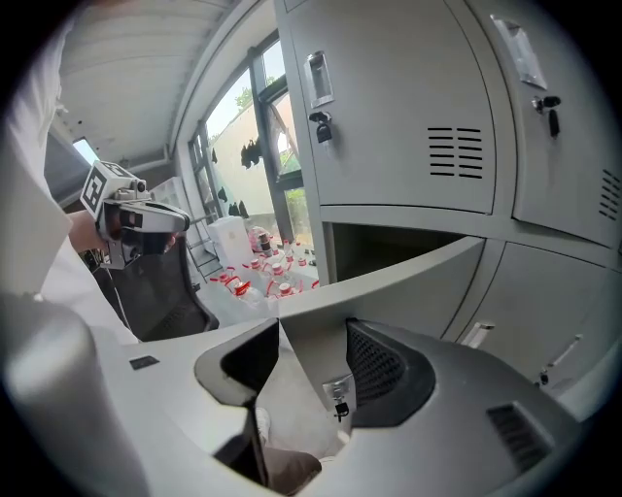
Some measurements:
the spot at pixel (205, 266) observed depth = 222 centimeters
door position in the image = (408, 267)
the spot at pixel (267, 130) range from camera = 108 centimeters
